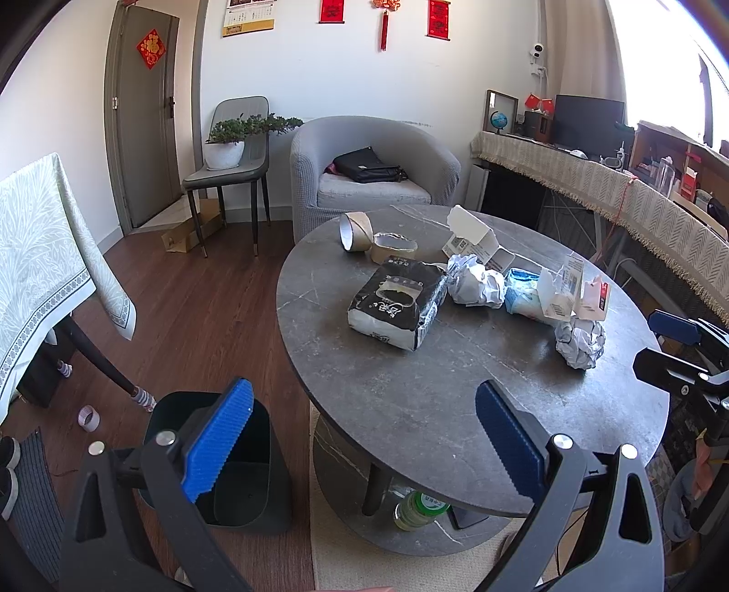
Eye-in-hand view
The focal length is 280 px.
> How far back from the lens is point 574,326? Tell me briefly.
In this image, the depth of point 574,326 is roughly 7.0 in.
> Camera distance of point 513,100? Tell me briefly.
The camera is separated from point 513,100 by 49.8 in.
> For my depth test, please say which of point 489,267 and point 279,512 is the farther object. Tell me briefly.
Seen from the camera, of point 489,267 and point 279,512 the further one is point 279,512.
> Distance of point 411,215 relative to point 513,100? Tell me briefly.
Point 513,100 and point 411,215 are 67.0 in apart.
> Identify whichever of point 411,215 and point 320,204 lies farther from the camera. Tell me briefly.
Comparing point 320,204 and point 411,215, the more distant object is point 320,204.
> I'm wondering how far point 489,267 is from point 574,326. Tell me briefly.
The straight-line distance between point 574,326 and point 489,267 is 4.6 in.
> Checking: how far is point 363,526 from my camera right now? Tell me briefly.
The distance between the lens and point 363,526 is 14.6 in.
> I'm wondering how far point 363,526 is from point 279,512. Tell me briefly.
Going straight from point 279,512 to point 363,526 covers 5.8 in.
